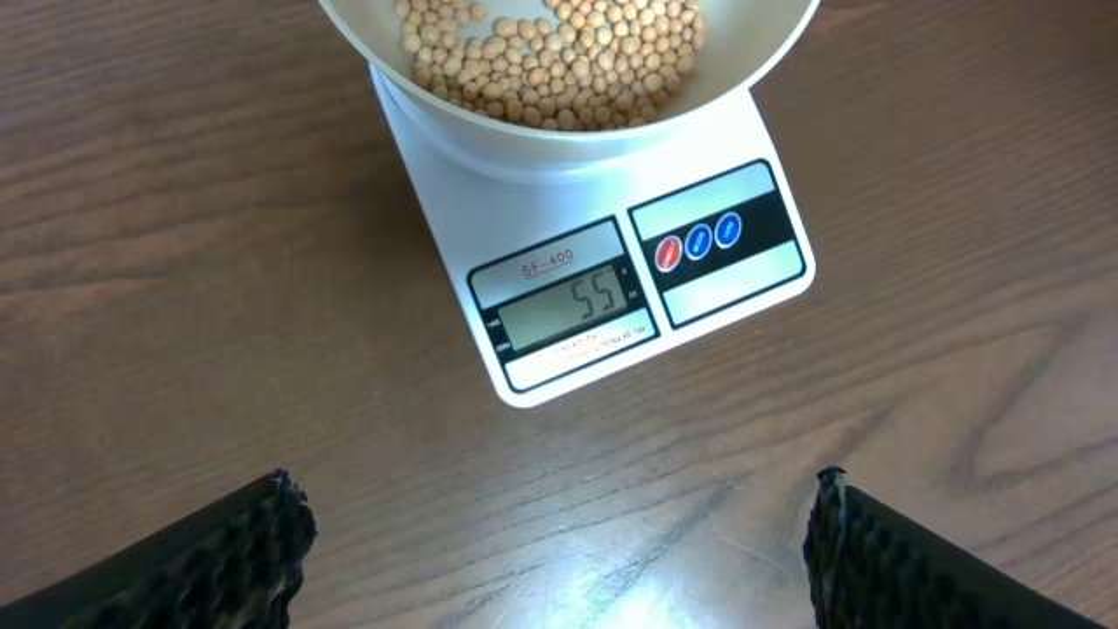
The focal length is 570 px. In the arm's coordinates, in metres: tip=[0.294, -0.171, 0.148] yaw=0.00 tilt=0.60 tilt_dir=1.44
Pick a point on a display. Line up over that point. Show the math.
Display: at (580, 299)
Spot straight below the gripper: (527, 439)
Gap right in the picture ≈ 0.021 m
Gap up in the picture ≈ 0.060 m
Picture right, in the arm's axes = (cos(yaw), sin(yaw)) = (cos(0.00), sin(0.00)) = (1.000, 0.000)
Picture up, in the arm's axes = (-sin(yaw), cos(yaw)) = (0.000, 1.000)
Move = gap right × picture right + gap up × picture up = 0.021 × (1.000, 0.000) + 0.060 × (0.000, 1.000) = (0.021, 0.060) m
New position = tip + move = (0.294, -0.171) + (0.021, 0.060) = (0.315, -0.111) m
Distance to move = √(0.021² + 0.060²) = 0.064 m
Already lined up (within 0.02 m)? 0.064 ≥ 0.02, so no
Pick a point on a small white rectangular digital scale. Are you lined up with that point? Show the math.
Small white rectangular digital scale: at (612, 259)
Spot straight below the gripper: (527, 439)
Gap right in the picture ≈ 0.035 m
Gap up in the picture ≈ 0.078 m
Picture right, in the arm's axes = (cos(yaw), sin(yaw)) = (cos(0.00), sin(0.00)) = (1.000, 0.000)
Picture up, in the arm's axes = (-sin(yaw), cos(yaw)) = (0.000, 1.000)
Move = gap right × picture right + gap up × picture up = 0.035 × (1.000, 0.000) + 0.078 × (0.000, 1.000) = (0.035, 0.078) m
New position = tip + move = (0.294, -0.171) + (0.035, 0.078) = (0.329, -0.093) m
Distance to move = √(0.035² + 0.078²) = 0.085 m
Lined up (within 0.02 m)? 0.085 ≥ 0.02, so no
